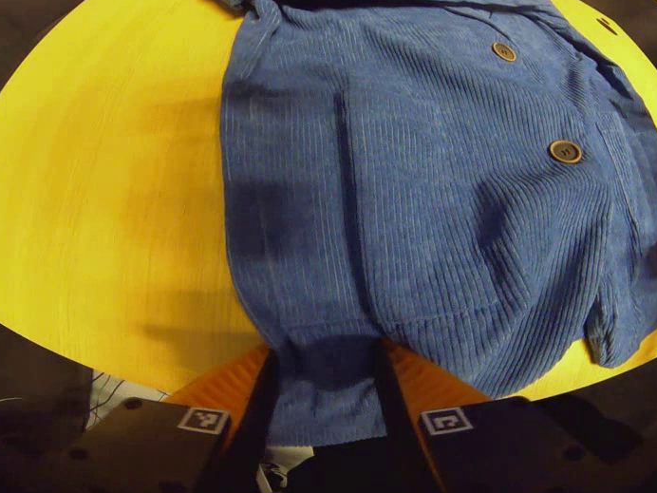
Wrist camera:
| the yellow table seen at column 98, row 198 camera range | 0.151 meters |
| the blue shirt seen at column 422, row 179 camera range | 0.148 meters |
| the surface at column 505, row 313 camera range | 0.134 meters |
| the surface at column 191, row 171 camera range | 0.154 meters |
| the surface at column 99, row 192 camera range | 0.151 meters |
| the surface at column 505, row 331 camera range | 0.133 meters |
